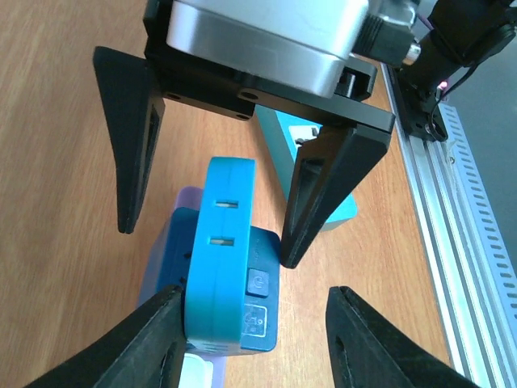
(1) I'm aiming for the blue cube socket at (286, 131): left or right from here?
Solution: right
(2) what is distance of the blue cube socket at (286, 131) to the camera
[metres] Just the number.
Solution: 0.285
